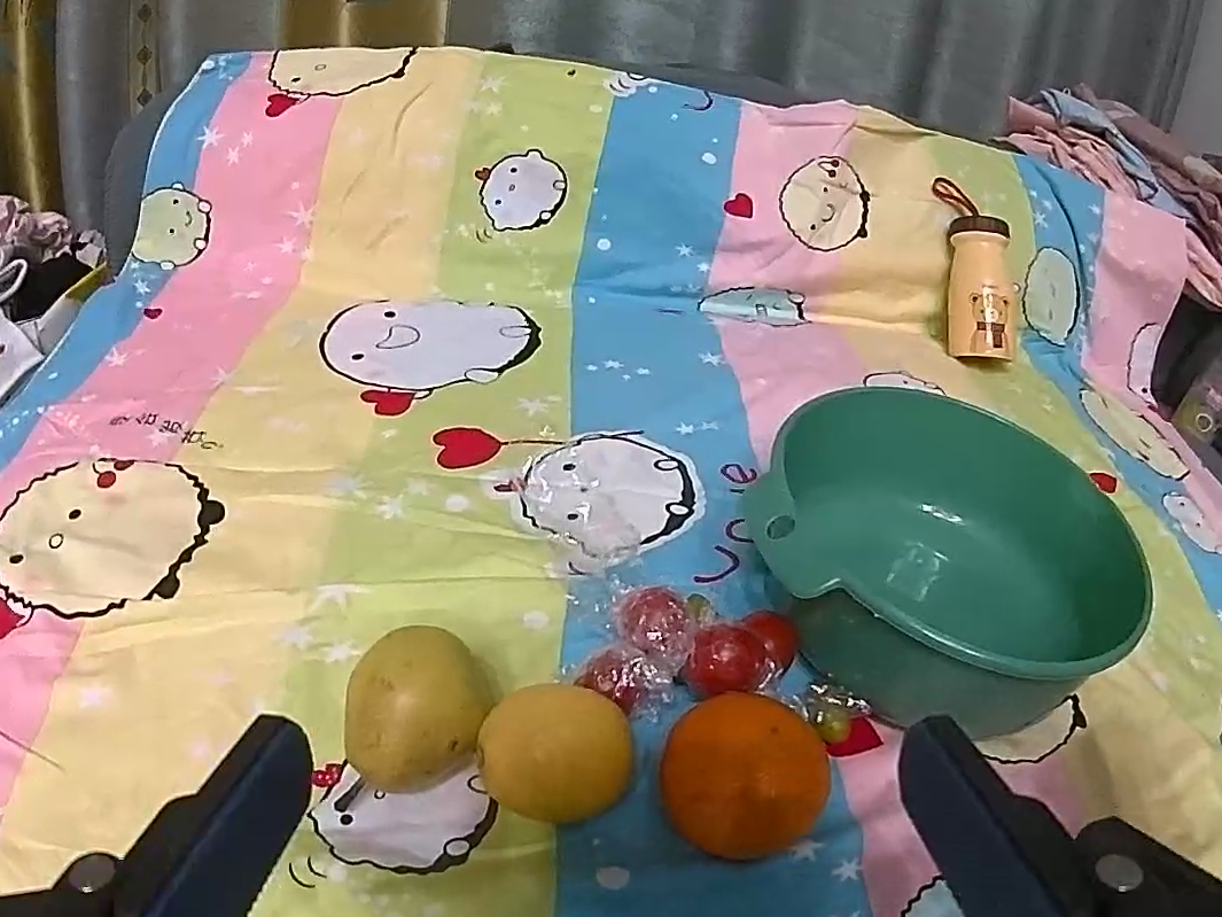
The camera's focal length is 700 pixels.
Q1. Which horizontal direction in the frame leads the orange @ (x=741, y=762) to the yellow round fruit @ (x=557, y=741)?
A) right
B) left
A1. B)

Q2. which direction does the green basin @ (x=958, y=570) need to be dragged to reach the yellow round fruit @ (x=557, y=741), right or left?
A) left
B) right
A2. A)

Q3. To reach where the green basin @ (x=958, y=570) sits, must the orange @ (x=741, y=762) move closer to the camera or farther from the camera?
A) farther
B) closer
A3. A)

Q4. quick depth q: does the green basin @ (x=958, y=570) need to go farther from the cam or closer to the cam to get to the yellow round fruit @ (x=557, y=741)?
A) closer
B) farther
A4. A)

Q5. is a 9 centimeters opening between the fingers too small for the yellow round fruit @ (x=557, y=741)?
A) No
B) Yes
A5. A)

